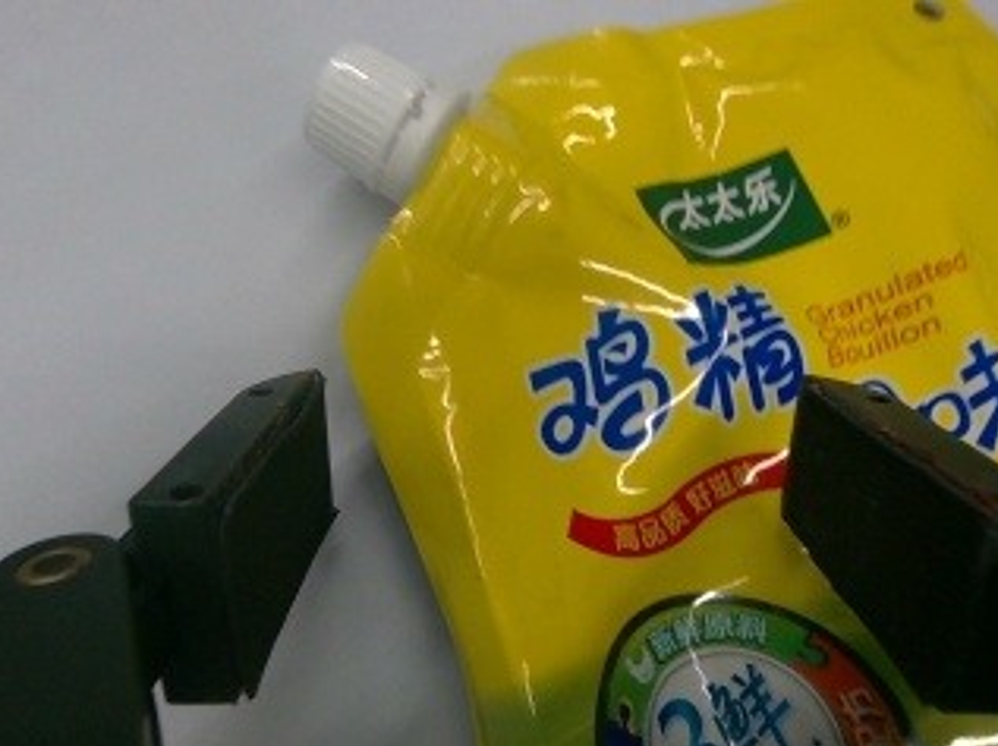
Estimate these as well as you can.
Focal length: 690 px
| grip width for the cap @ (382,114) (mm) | 21 |
